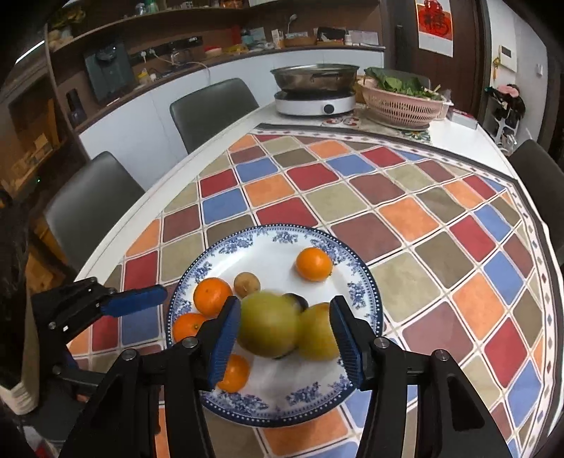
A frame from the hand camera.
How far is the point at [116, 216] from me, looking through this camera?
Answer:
That's 0.593 m.
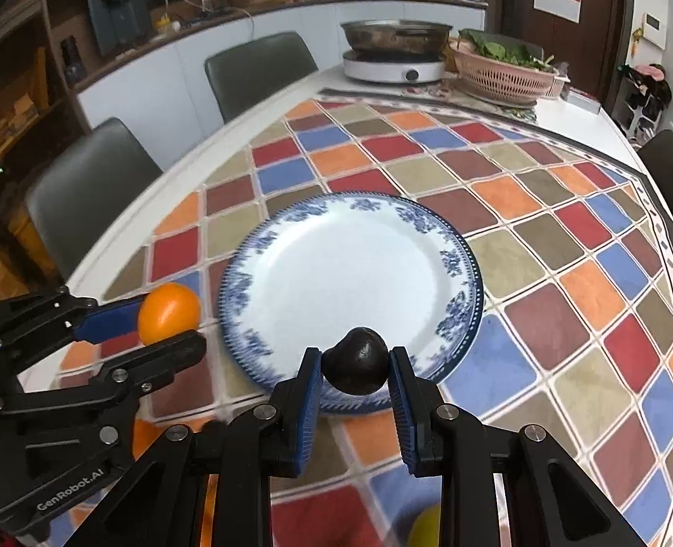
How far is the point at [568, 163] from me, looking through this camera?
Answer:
That's 0.338 m.
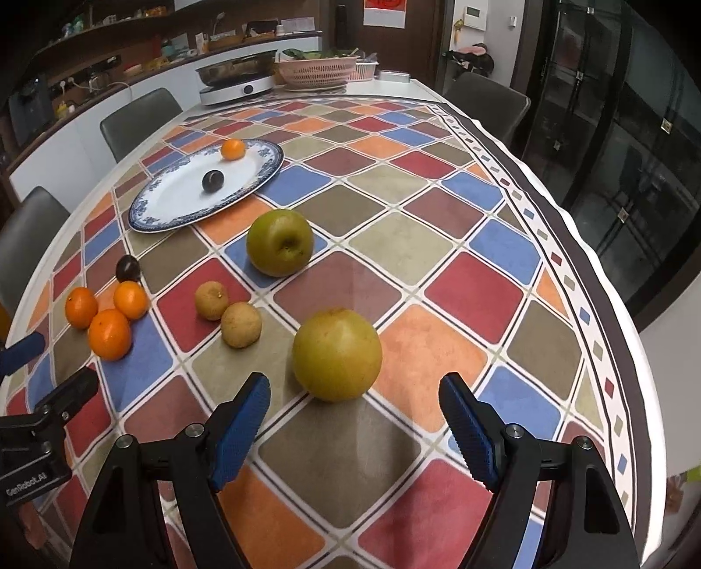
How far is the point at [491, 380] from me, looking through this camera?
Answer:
That's 0.155 m.
